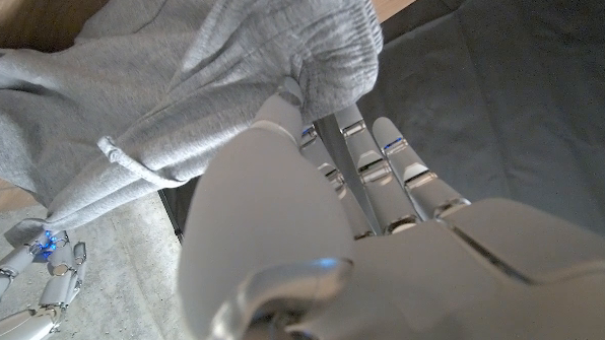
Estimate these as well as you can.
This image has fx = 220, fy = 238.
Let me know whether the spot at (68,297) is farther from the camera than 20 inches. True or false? false
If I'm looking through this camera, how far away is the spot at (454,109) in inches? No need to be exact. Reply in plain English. It's about 23 inches away.
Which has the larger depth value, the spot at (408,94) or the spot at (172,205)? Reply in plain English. It would be the spot at (172,205).
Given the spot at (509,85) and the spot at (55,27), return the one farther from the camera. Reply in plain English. The spot at (509,85) is the farther one.
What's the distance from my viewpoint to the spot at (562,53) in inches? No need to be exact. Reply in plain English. The depth is 20 inches.
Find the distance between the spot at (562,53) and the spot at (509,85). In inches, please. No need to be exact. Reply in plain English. approx 4 inches
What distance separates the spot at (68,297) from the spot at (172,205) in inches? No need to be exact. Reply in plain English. Somewhere around 29 inches.
